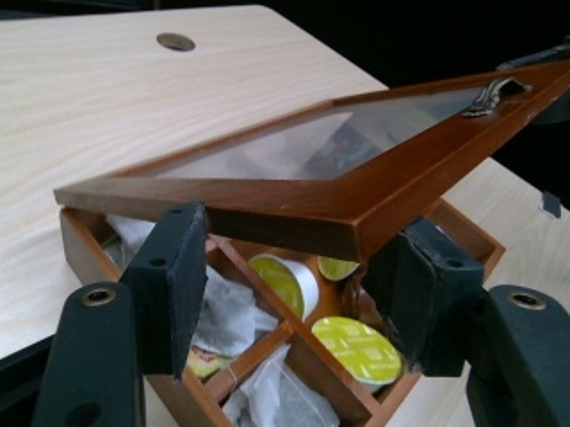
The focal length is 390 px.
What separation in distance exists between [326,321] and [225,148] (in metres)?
0.13

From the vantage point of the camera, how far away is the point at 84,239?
20.0 cm

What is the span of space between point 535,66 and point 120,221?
28.3cm

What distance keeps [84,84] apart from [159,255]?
0.37 meters

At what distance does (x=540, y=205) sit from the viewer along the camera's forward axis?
0.49 meters

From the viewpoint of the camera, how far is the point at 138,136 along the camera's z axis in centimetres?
34.3

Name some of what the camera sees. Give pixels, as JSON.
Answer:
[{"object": "little metal handle", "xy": [494, 96]}]

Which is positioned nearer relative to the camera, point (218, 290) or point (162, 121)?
point (218, 290)

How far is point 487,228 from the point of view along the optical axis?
1.380ft

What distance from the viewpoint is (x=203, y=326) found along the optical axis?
19.5 centimetres

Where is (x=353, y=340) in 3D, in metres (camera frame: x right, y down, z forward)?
(0.040, 0.075, 0.232)

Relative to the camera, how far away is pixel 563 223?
482 millimetres

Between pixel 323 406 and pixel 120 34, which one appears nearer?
pixel 323 406

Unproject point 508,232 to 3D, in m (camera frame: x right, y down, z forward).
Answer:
(0.238, 0.020, 0.430)

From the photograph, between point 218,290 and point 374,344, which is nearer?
point 218,290

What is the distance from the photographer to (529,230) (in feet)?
1.46

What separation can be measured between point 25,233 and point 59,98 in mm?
159

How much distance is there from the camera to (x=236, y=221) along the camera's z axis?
9.6cm
